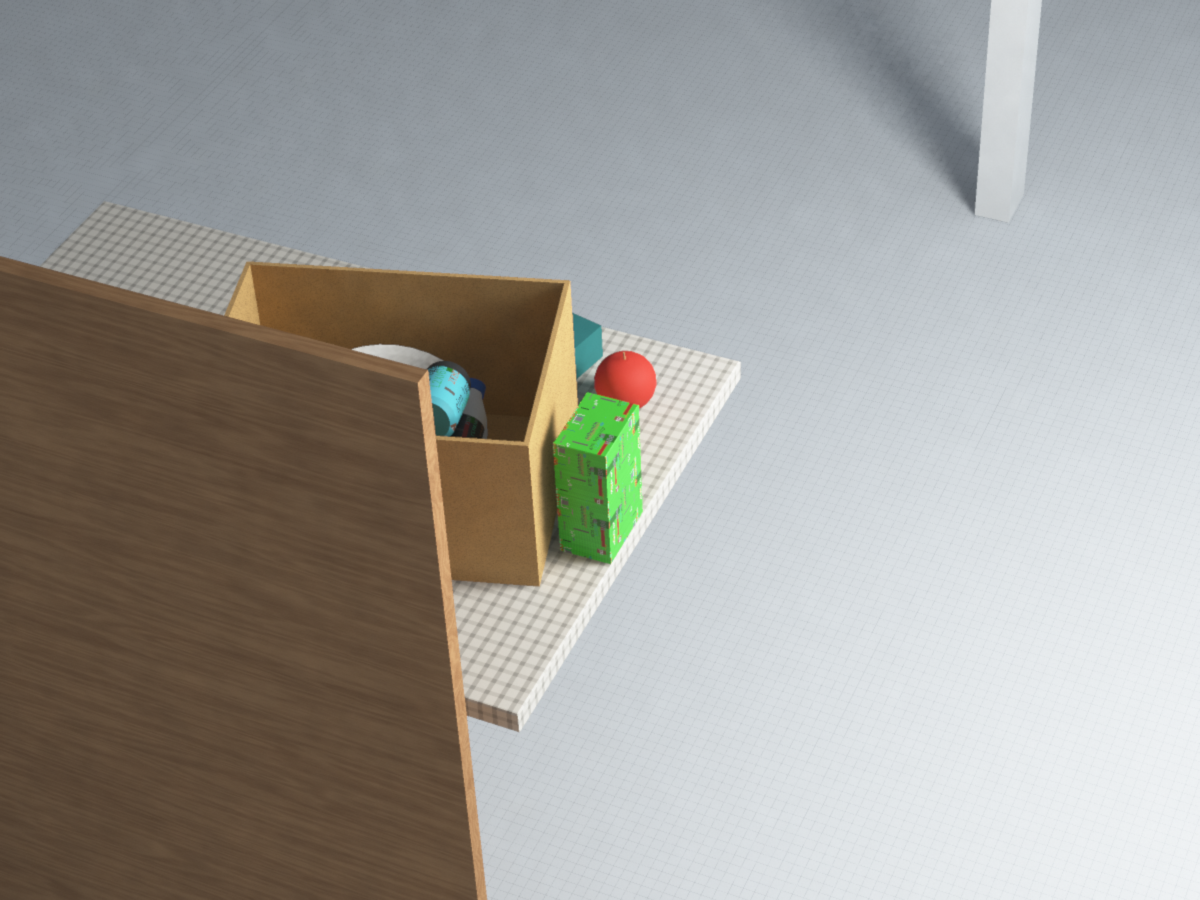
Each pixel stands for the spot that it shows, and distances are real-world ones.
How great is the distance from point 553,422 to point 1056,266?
176.0 cm

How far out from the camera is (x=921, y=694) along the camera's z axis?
11.858 ft

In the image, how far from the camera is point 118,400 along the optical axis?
240.4cm

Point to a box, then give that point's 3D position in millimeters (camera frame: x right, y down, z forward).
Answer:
[598, 477], at (-2, 31, 2785)

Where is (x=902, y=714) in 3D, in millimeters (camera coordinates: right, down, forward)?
(444, 389, 3586)

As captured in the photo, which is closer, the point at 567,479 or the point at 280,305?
the point at 567,479

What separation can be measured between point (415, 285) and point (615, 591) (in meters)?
0.975

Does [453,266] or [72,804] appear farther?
[453,266]

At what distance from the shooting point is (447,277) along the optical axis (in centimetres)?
294.0

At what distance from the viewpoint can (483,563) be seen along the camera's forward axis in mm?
2837

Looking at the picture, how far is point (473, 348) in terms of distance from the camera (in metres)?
3.009

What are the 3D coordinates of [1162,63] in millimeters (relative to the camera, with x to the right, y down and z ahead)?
(1116, -767, 4844)

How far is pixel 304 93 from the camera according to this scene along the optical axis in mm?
4885

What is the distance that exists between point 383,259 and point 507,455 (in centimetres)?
180.5

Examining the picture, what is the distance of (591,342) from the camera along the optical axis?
3.122m

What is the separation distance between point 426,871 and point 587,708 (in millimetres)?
932

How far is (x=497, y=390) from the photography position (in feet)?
10.006

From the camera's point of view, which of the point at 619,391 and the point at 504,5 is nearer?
the point at 619,391
